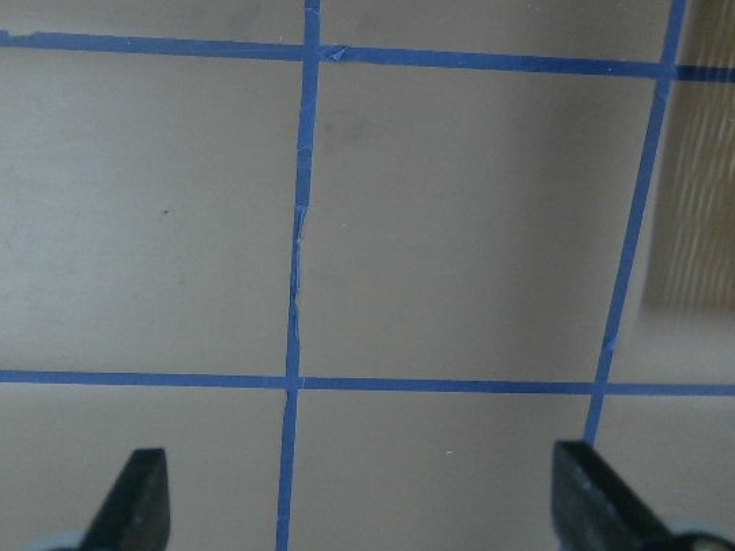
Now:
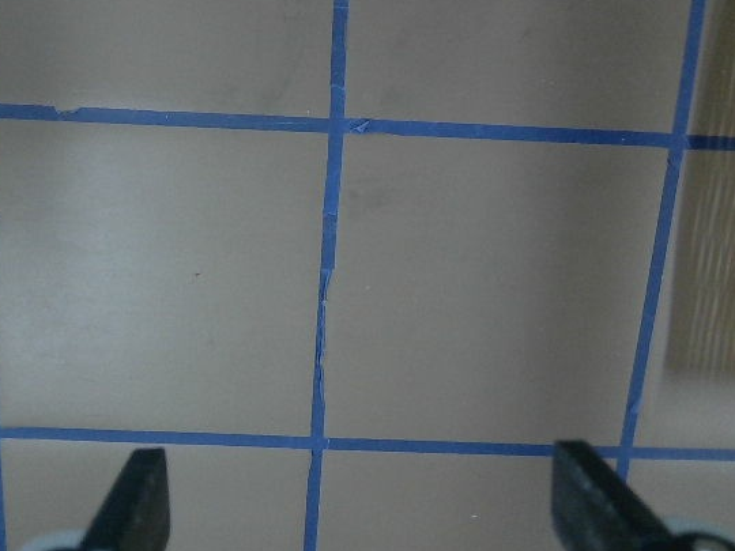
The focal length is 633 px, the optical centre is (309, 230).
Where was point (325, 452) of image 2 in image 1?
[301, 391]
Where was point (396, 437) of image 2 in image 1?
[372, 376]
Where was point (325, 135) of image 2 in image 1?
[300, 63]
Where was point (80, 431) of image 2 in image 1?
[49, 374]
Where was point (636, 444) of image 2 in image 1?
[610, 380]
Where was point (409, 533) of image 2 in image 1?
[384, 470]
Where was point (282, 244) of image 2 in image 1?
[254, 180]
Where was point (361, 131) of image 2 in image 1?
[337, 59]
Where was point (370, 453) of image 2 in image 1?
[346, 392]
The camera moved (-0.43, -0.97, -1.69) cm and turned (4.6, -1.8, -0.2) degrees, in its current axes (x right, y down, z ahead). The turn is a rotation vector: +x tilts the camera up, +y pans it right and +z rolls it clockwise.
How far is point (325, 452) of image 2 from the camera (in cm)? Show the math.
Match in image 1: (301, 391)
Lens distortion: small
Corrected for the turn = (301, 391) rotated by (-4.6, 1.8, 0.2) degrees = (320, 446)
Disparity in y = 446 - 452 = -6 px, too small to triangulate
Depth by eye ~ 48.5 cm
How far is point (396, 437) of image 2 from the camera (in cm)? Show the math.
Match in image 1: (372, 376)
Lens distortion: small
Corrected for the turn = (372, 376) rotated by (-4.6, 1.8, 0.2) degrees = (393, 432)
Disparity in y = 432 - 437 = -5 px, too small to triangulate
Depth by eye ~ 48.3 cm
